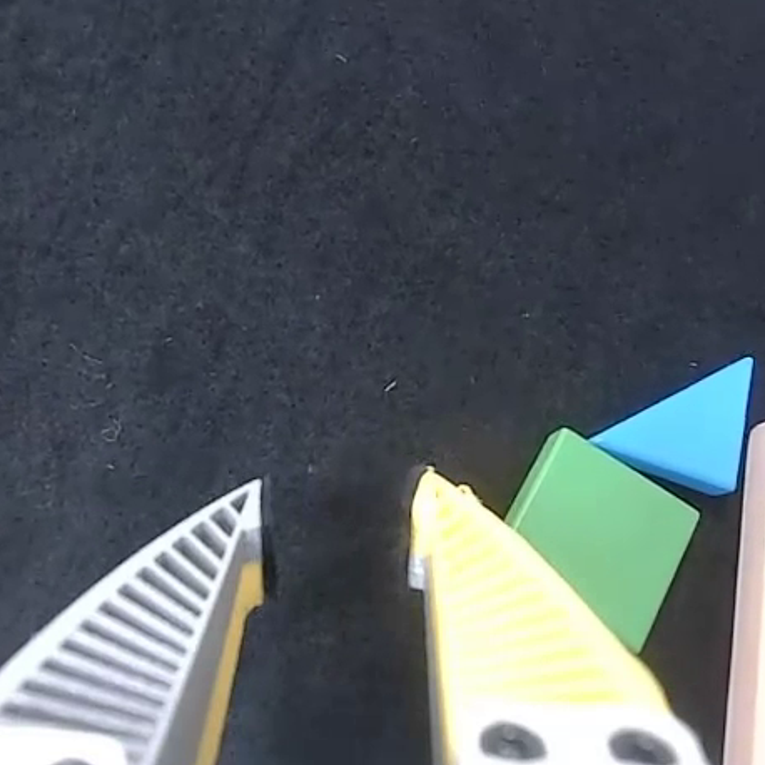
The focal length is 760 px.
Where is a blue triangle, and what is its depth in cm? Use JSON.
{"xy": [690, 426], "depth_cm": 17.3}
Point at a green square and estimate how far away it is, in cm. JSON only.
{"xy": [603, 531], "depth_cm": 15.9}
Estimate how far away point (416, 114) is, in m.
0.198
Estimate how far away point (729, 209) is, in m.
0.200
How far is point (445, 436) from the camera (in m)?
0.172
